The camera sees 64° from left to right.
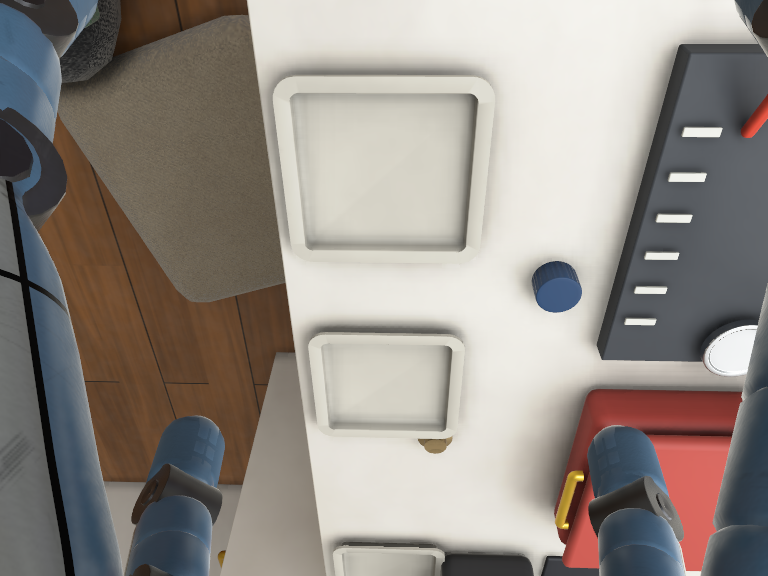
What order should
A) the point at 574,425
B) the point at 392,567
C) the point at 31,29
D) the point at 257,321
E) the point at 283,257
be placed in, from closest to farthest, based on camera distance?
the point at 31,29 → the point at 283,257 → the point at 574,425 → the point at 392,567 → the point at 257,321

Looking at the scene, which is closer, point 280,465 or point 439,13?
point 439,13

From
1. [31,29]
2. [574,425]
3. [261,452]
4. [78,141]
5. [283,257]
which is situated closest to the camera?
[31,29]

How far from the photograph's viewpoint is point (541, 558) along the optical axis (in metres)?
0.947

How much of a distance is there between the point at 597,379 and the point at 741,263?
206 mm

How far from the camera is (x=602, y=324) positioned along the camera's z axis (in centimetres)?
64.9

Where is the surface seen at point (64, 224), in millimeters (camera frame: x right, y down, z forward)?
(-804, -160, 1533)

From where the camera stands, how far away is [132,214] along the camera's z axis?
53.17 inches

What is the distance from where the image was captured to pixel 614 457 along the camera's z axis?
0.161m

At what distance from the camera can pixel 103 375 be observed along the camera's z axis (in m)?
1.867

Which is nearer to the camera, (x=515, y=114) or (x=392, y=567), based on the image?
(x=515, y=114)

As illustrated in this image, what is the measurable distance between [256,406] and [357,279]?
1408 millimetres

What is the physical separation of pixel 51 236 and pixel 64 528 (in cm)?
172.8

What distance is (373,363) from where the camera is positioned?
69.6cm

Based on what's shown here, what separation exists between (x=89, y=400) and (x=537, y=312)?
68.13 inches

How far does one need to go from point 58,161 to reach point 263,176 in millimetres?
1244

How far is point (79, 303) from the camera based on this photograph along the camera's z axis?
5.551 feet

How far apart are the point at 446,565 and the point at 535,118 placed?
2.278 feet

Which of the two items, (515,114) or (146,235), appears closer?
(515,114)

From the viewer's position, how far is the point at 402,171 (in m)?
0.547

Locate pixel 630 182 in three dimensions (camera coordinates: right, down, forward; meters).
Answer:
(0.222, -0.095, 0.549)

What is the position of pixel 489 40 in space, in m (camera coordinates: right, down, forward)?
(0.083, -0.194, 0.479)

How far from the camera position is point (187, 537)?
13.8 centimetres
